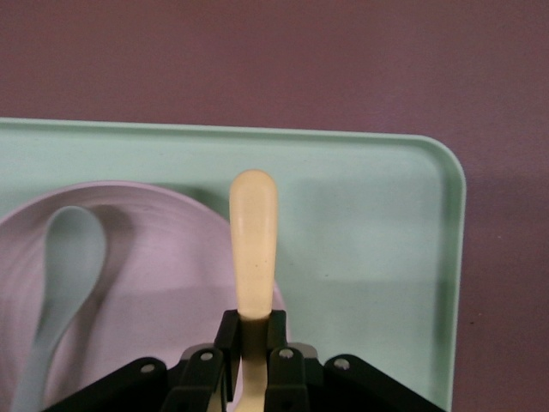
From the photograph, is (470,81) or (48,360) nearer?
(48,360)

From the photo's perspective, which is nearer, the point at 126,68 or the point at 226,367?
the point at 226,367

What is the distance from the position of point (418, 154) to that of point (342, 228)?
7.0cm

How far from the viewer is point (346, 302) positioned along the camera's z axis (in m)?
0.221

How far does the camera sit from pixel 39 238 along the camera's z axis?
201 mm

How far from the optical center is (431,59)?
0.218m

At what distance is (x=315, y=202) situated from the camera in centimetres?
21.6

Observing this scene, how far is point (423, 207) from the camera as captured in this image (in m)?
0.220

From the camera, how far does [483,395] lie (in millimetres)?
233

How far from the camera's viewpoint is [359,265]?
22.0cm

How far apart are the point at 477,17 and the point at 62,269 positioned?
30.9 cm

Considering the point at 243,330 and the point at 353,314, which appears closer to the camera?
the point at 243,330

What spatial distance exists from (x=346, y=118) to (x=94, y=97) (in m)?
0.162

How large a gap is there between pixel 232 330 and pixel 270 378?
0.138 ft

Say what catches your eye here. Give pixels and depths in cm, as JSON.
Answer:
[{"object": "plate", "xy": [155, 258], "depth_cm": 21.2}]

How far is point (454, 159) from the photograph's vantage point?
0.681 feet

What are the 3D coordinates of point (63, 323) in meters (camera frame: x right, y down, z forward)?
(-0.129, 0.070, 0.198)

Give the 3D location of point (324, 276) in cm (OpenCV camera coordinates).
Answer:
(3.2, 4.6, 21.9)
